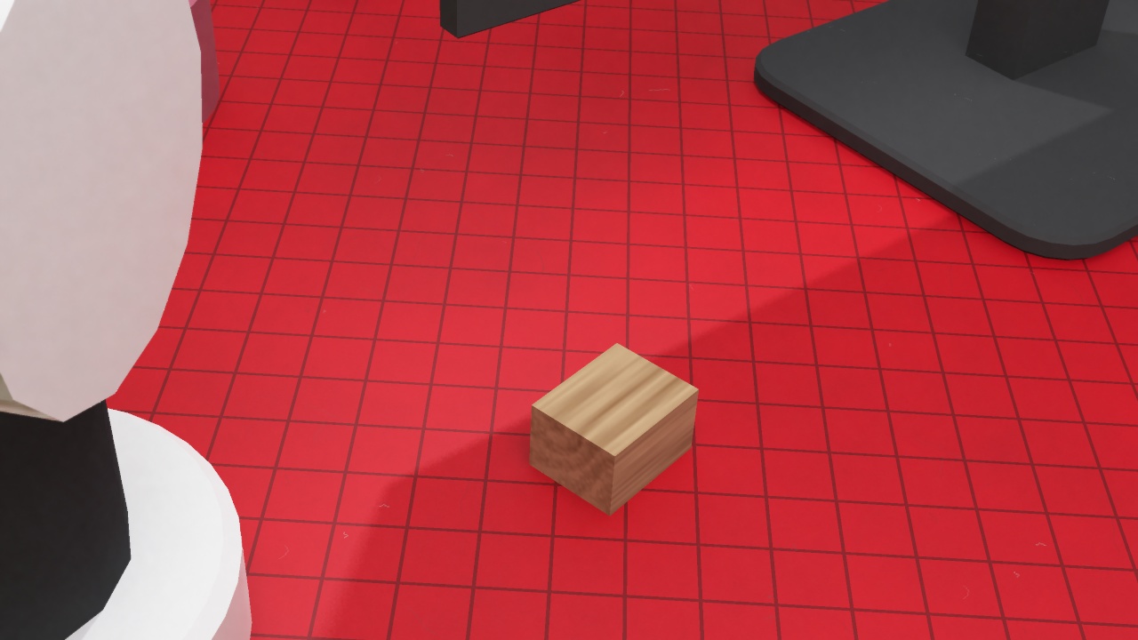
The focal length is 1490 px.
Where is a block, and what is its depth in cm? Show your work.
Pixel: (613, 428)
Endpoints: (550, 477), (672, 375)
Apparent span = √((672 - 550)² + (477 - 375)²) = 159 px
Physical span ≈ 4.5 cm
Depth = focal length × physical span / apparent span = 1490 × 4.5 / 159 = 42.2 cm
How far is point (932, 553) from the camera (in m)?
0.410
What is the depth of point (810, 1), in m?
0.672
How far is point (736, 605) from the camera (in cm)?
39.2
